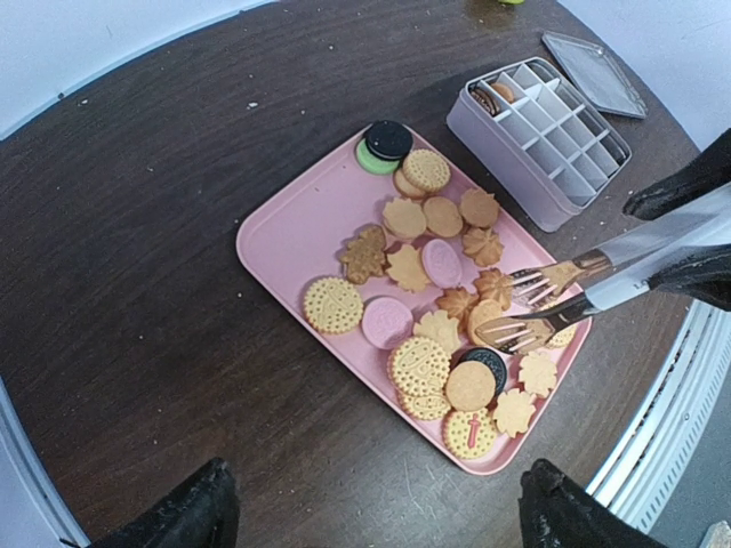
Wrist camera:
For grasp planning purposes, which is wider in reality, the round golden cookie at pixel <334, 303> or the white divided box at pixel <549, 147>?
white divided box

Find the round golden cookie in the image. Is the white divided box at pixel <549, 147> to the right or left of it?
right

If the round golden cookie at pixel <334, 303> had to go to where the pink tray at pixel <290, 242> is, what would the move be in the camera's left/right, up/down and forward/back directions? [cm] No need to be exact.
left: 4, up: 5 and forward: 2

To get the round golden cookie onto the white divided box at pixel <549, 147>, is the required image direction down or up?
up

